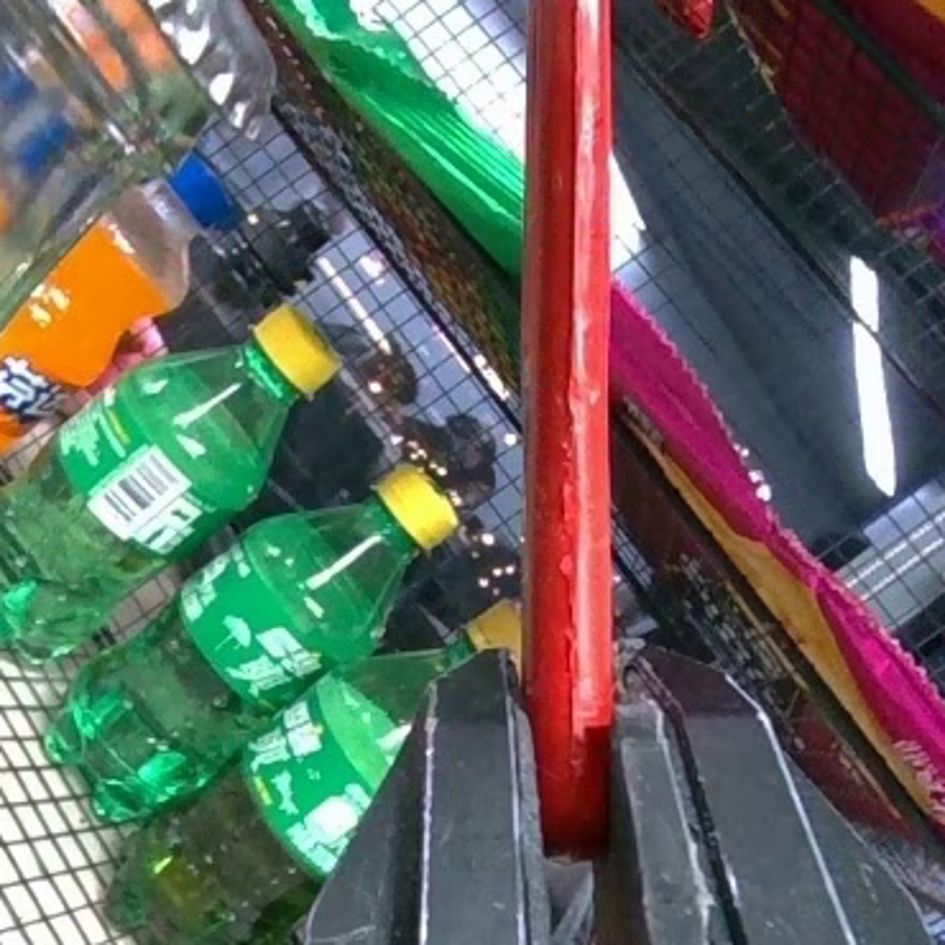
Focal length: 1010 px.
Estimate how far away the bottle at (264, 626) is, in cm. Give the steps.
Real size ≈ 15.5 cm
Opposite edges: (85, 774), (433, 489)
Apparent size = √((433 - 85)² + (774 - 489)²) = 450 px
Depth = focal length · real size / apparent size = 1010 · 15.5 / 450 = 34.8 cm
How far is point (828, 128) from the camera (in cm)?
32.7
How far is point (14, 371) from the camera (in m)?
0.37
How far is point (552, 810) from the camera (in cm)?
8.1
